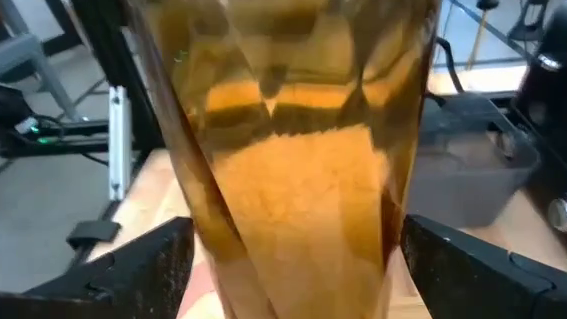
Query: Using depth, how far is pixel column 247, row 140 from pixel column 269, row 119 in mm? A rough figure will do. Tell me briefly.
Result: About 7 millimeters, straight-line.
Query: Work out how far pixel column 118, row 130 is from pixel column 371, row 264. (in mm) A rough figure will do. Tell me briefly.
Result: About 398 millimeters, straight-line.
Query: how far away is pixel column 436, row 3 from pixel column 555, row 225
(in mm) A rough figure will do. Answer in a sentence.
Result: It comes to 329 millimeters.
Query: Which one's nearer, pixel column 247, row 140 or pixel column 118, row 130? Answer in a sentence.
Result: Pixel column 247, row 140 is nearer the lens.
